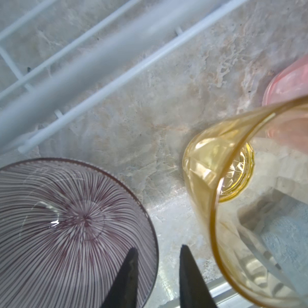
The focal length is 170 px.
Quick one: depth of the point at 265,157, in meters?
0.157 m.

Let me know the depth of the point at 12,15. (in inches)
5.0 in.

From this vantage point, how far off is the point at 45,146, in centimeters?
14.2 cm.

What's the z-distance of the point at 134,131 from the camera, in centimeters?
14.5 cm.

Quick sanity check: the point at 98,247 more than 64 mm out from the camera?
Yes.

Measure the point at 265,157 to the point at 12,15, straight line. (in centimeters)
22.8 cm.

